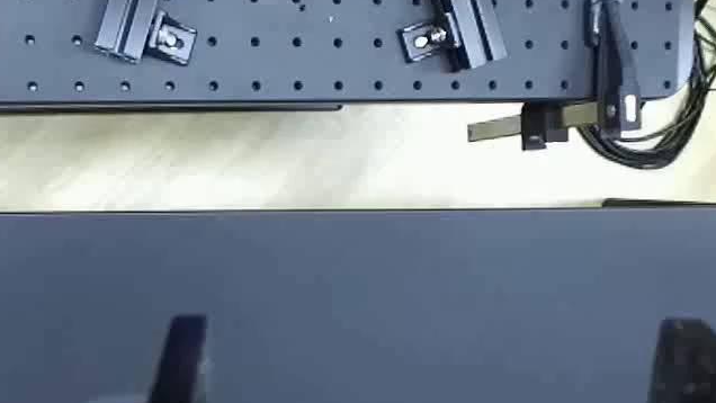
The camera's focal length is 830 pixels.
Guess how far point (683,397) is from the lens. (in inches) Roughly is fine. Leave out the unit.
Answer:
6
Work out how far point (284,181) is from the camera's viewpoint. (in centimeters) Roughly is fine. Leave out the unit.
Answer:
129
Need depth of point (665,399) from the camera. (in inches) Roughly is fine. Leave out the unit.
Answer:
6
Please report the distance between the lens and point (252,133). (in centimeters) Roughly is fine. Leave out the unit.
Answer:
127
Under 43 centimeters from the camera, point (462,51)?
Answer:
No.
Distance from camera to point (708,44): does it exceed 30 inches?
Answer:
Yes.
